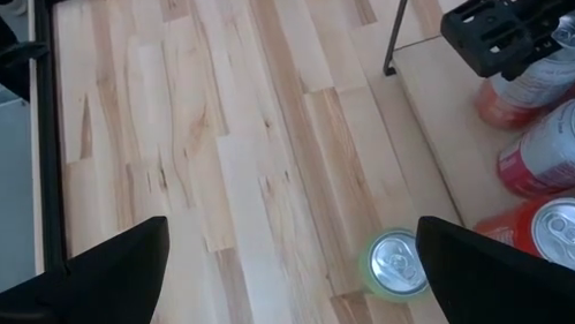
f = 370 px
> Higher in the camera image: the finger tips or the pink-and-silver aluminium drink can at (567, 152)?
the pink-and-silver aluminium drink can at (567, 152)
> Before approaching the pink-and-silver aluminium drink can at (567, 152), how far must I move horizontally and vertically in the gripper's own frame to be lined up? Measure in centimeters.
right 23.4 cm; down 3.2 cm
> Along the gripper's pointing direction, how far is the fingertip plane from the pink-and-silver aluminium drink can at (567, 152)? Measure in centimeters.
18.4 cm
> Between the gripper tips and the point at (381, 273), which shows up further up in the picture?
the gripper tips
